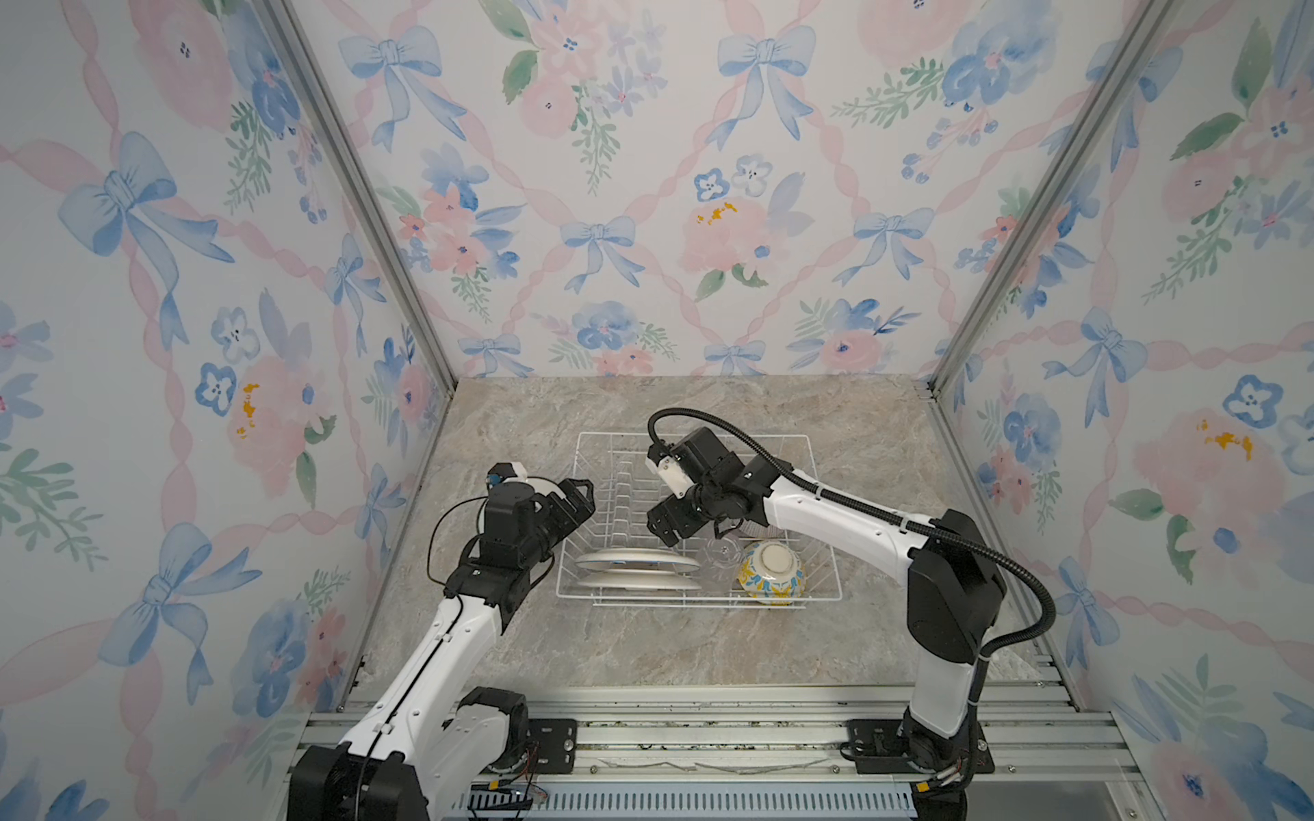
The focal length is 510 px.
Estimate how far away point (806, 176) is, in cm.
89.7
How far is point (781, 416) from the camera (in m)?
1.165
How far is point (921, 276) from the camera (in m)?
1.032
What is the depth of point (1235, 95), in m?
0.615
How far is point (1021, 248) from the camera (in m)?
0.945
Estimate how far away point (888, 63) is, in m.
0.769
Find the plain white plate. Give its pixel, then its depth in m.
(640, 577), 0.930 m
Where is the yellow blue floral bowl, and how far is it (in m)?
(770, 572), 0.851 m
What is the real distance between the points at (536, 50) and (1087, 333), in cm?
96.2
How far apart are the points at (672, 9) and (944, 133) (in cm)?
47.4
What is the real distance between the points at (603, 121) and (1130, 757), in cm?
126.0
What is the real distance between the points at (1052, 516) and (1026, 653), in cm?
24.0
